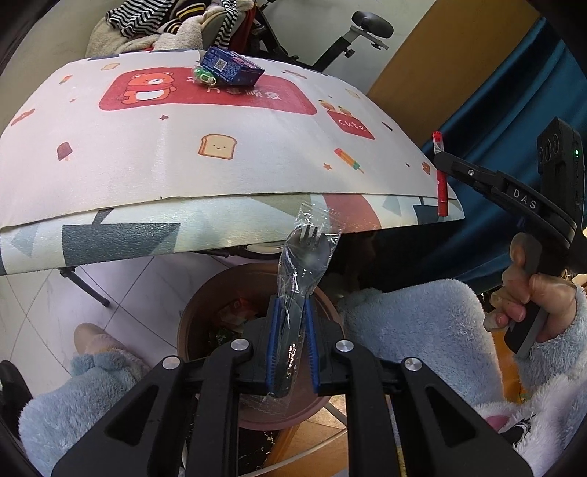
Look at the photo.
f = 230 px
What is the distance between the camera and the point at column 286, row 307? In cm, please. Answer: 11.5 cm
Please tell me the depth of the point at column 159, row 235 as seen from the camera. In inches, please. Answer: 6.4 in
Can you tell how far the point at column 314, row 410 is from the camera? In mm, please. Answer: 266 mm
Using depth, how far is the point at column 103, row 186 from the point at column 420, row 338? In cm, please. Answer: 45.4 cm
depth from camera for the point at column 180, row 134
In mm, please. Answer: 214 mm
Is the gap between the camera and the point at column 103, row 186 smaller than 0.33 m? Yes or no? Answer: yes
